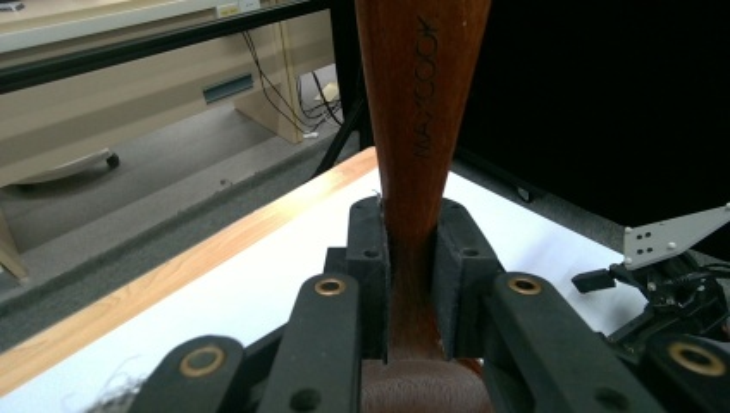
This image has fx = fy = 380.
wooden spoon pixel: x=419, y=121
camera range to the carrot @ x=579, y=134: Not in frame
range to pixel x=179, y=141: 1.935 meters
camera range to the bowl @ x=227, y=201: Bowl not found
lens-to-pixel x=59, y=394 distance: 0.378 meters
